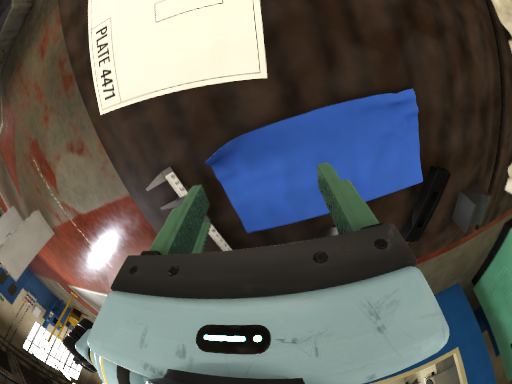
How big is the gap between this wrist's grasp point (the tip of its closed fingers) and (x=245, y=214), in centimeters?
9.8

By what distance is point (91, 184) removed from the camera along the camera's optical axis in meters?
1.301

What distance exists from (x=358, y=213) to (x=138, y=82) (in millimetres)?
233

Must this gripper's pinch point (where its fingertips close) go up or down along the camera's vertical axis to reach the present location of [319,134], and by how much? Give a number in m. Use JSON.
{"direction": "up", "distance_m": 0.052}

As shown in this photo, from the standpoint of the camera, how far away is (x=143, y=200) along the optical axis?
25.2 centimetres

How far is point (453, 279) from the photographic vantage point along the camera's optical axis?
1734mm

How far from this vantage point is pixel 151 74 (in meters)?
0.164

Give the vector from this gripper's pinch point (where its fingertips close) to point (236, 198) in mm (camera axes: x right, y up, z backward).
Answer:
(-26, -13, -80)

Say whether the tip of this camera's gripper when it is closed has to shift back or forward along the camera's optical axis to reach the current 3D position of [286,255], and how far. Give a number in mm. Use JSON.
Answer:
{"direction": "back", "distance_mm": 92}

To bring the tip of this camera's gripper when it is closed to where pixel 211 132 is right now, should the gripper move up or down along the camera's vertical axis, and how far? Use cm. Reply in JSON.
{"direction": "up", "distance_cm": 5.6}

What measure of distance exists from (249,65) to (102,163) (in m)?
1.544

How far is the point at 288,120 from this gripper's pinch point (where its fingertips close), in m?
0.074

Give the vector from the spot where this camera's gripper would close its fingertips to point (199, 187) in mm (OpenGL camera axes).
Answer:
(-46, -2, 3)

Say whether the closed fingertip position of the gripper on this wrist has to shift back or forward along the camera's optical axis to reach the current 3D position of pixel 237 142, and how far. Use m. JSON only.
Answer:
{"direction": "forward", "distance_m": 0.041}

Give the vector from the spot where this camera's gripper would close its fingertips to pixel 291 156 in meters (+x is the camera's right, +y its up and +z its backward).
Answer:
(0.033, 0.031, -0.048)

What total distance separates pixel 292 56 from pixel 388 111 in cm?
11.1

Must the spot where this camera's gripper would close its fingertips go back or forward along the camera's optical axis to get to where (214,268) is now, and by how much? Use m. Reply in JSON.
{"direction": "back", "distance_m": 0.091}

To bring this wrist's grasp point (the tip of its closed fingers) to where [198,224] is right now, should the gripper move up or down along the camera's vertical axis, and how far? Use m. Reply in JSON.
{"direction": "down", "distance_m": 0.028}

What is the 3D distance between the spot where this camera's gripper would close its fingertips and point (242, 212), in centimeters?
9.7

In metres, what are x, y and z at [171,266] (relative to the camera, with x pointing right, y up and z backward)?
(-0.031, -0.027, -0.066)
